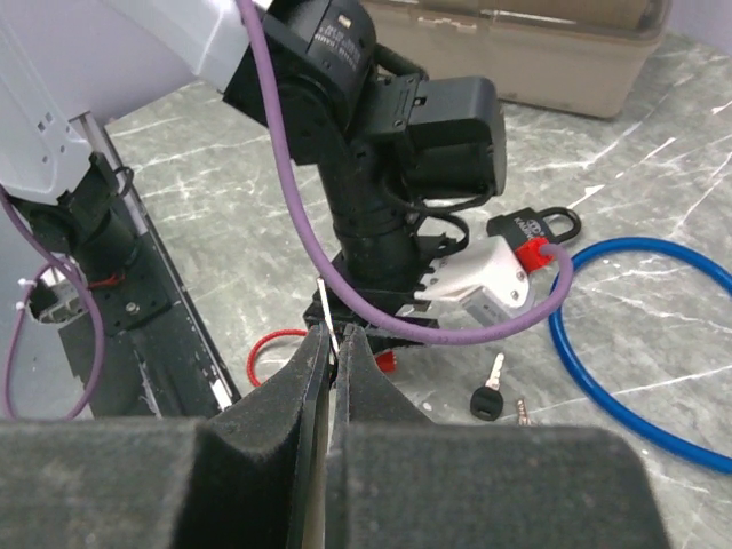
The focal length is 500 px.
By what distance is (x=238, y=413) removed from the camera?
0.08 meters

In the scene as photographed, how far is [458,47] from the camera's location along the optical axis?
576mm

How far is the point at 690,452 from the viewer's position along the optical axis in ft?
1.24

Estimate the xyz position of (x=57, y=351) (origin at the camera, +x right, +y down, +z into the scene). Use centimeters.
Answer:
(-31.7, 7.9, 50.0)

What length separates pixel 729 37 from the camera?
0.61 metres

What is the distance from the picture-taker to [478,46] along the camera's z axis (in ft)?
1.85

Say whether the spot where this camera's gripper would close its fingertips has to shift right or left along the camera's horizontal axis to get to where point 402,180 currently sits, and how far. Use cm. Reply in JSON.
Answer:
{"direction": "right", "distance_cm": 3.1}

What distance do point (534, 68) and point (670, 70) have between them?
0.662 ft

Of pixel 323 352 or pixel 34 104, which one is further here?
pixel 34 104

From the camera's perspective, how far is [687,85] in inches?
23.73

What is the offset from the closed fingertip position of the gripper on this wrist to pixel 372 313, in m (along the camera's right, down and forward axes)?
(0.012, 0.005, 0.141)

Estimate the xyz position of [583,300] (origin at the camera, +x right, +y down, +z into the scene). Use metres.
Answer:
(0.204, 0.024, 0.467)

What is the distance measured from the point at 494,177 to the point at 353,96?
0.303 ft

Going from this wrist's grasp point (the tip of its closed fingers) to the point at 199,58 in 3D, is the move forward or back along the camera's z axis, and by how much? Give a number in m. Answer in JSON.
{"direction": "forward", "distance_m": 0.099}

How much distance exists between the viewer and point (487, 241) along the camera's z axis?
35.0 centimetres

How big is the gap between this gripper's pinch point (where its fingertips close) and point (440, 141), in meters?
0.17

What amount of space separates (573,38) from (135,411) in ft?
1.86

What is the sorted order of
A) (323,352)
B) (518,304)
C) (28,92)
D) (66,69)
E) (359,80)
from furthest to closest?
(66,69)
(28,92)
(518,304)
(359,80)
(323,352)

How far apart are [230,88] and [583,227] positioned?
38.9cm

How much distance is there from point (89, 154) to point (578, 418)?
0.48 meters

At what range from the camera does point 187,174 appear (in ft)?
2.05

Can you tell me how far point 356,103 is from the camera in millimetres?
277

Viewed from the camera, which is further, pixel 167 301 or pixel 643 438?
pixel 167 301

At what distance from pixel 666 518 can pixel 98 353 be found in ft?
1.66

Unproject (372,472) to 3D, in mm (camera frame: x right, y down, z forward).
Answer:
(0, 12, 31)

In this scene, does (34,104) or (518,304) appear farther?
(34,104)

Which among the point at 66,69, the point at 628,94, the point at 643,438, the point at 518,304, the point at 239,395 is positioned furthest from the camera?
the point at 66,69
